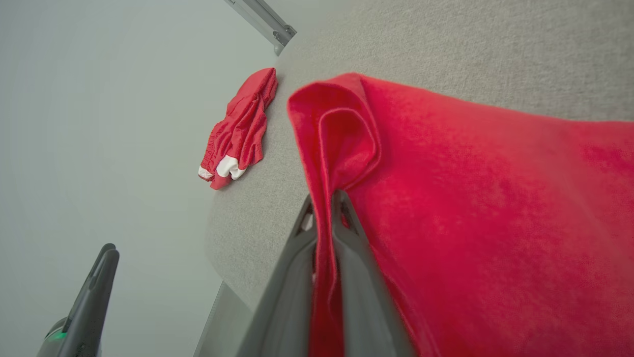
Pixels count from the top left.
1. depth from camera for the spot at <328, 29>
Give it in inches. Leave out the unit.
18.1
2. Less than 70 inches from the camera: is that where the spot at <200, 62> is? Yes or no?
Yes
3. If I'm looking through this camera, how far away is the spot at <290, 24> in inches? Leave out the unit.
38.0
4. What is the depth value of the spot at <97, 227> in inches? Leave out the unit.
25.6
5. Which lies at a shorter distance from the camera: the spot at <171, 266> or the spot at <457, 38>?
spot at <457, 38>
